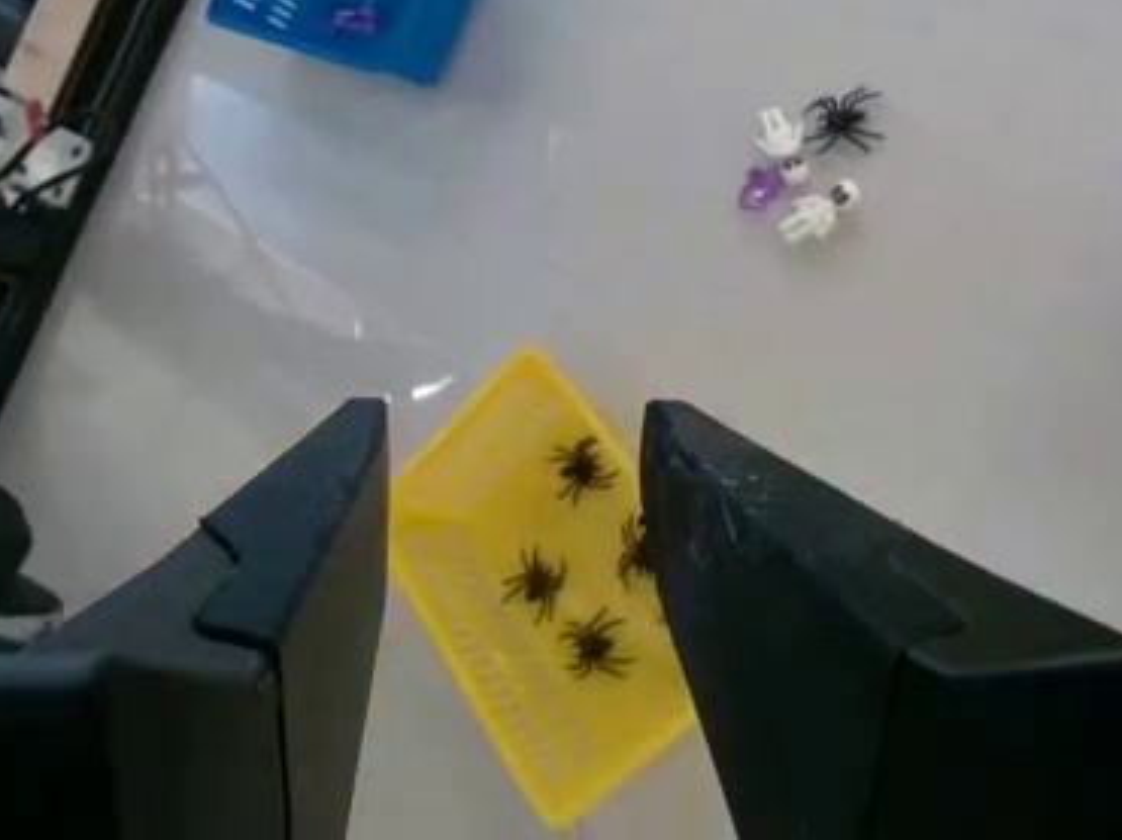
Prompt: Suppose the black spider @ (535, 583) stays put and the white skeleton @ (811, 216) is blown toward it. Would the white skeleton drift to the right in the photo?
Response: no

Prompt: Moving the white skeleton which way, left or right, would make it more off-centre in the picture?
Response: right

